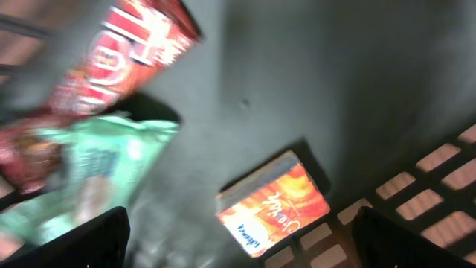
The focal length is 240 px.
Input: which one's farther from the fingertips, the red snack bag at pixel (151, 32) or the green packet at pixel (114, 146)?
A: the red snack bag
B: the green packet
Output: A
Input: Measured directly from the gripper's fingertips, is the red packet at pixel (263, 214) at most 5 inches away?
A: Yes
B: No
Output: A
